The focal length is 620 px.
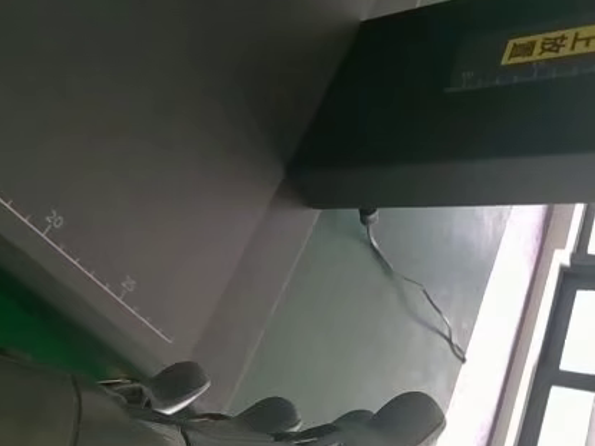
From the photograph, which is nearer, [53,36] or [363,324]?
[53,36]

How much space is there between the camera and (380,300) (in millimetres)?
482

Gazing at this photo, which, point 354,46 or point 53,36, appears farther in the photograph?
point 354,46

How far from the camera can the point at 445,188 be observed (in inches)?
11.99

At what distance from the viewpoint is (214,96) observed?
1.015 feet

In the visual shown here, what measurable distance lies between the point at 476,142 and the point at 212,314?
0.500ft

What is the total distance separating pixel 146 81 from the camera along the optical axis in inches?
10.93

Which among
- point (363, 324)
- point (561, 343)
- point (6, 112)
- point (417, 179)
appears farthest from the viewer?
point (561, 343)

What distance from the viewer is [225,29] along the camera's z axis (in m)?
0.32

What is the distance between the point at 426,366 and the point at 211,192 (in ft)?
1.03

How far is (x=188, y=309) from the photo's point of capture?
0.979 feet

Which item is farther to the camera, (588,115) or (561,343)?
(561,343)

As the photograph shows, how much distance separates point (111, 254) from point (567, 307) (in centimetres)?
174.1

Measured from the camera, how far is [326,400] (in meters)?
0.43

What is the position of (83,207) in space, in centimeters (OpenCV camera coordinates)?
(-8.8, -0.6, 25.3)

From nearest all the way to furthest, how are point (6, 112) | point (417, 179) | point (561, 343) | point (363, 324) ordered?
point (6, 112) < point (417, 179) < point (363, 324) < point (561, 343)

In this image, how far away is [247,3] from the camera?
0.33 metres

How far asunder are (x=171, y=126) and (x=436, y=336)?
0.36 meters

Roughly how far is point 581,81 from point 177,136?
0.18 m

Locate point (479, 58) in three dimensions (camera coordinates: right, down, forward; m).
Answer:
(0.093, -0.084, 0.325)

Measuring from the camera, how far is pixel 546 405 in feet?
5.65

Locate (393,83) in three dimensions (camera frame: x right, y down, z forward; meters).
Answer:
(0.053, -0.077, 0.350)

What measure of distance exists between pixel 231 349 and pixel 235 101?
0.425ft
